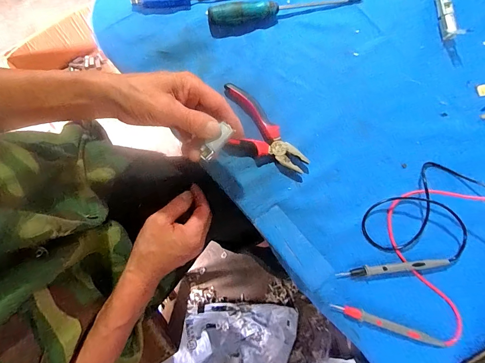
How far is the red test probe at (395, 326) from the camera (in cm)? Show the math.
Opposite edges: (331, 306), (445, 346)
True span: about 15.3 cm
Span in pixels = sqrt((445 - 331)^2 + (346 - 306)^2) = 121 px
Focal length: about 300 px
Distance from the camera = focal length * true span / span in pixels = 300 * 15.3 / 121 = 37.9 cm
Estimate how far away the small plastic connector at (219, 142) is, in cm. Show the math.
Opposite edges: (229, 125), (202, 161)
True span: about 5.0 cm
Span in pixels = sqrt((229 - 202)^2 + (161 - 125)^2) = 45 px
Distance from the camera = focal length * true span / span in pixels = 300 * 5.0 / 45 = 33.3 cm
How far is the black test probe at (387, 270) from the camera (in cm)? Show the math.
Opposite edges: (336, 275), (452, 264)
True span: about 15.1 cm
Span in pixels = sqrt((452 - 336)^2 + (275 - 264)^2) = 117 px
Distance from the camera = focal length * true span / span in pixels = 300 * 15.1 / 117 = 38.7 cm
